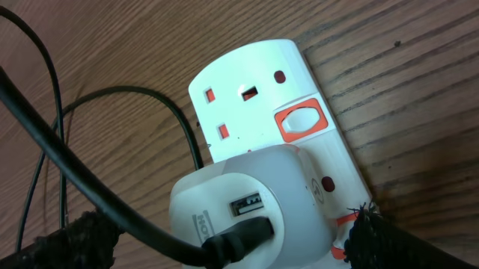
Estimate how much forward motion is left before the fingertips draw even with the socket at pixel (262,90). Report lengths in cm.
approx. 5 centimeters
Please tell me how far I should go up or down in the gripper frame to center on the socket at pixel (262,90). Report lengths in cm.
up 4 centimeters
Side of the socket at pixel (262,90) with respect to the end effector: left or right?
right
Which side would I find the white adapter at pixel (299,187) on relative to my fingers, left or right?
right
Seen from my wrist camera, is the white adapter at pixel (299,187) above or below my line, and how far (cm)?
up 2 centimeters
